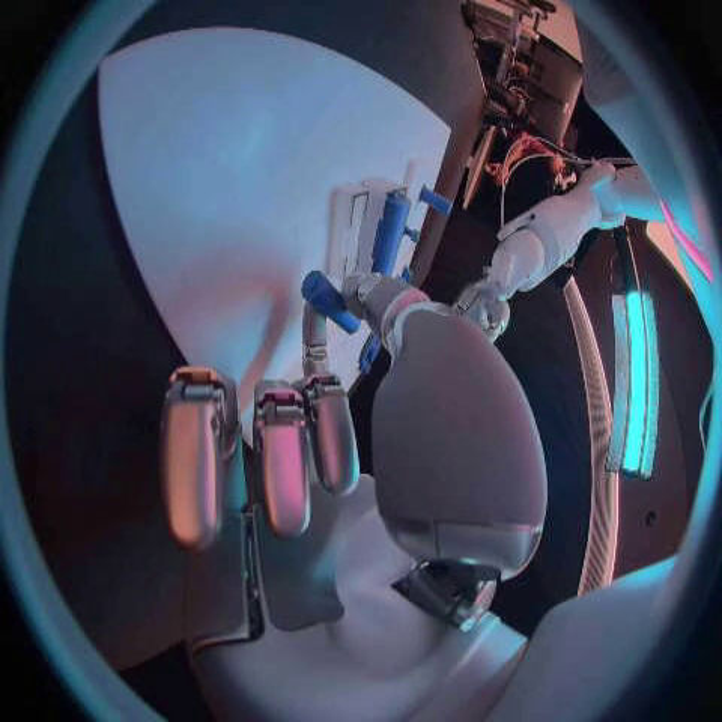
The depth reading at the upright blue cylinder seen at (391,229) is 144 mm.
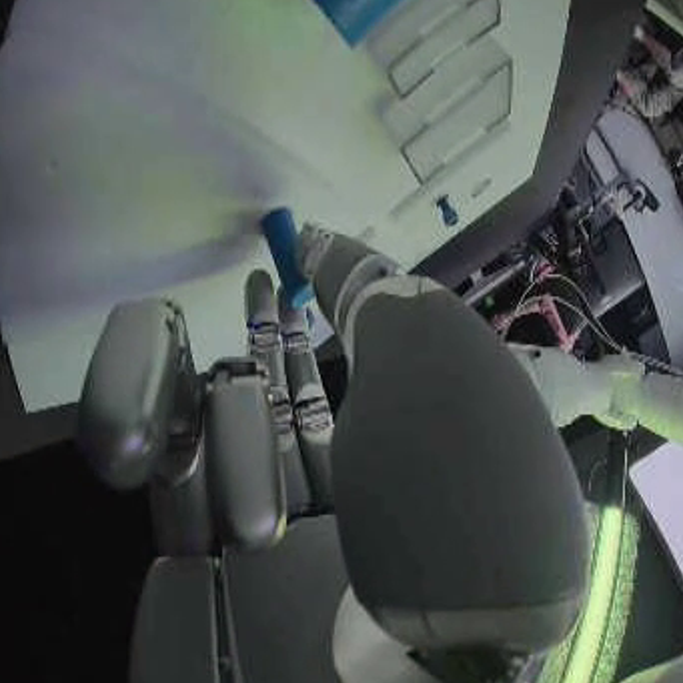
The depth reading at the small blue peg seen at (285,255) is 125 mm.
